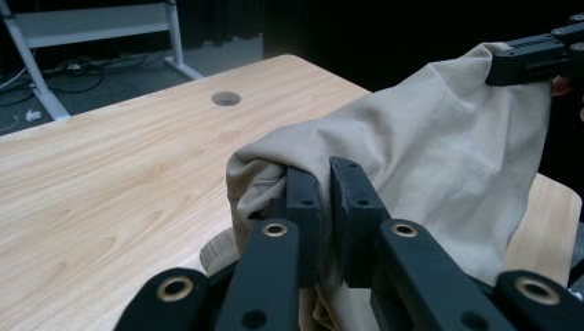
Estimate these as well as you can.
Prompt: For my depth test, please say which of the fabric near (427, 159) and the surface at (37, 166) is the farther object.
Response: The surface at (37, 166).

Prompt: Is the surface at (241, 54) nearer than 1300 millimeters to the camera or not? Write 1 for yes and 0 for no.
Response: 0

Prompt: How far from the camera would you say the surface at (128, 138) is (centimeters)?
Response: 41.0 centimeters.

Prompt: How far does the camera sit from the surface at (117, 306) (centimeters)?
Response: 24.9 centimeters.

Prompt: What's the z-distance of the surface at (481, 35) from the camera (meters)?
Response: 0.857 meters.

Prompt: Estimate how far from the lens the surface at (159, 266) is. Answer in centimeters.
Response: 27.9 centimeters.

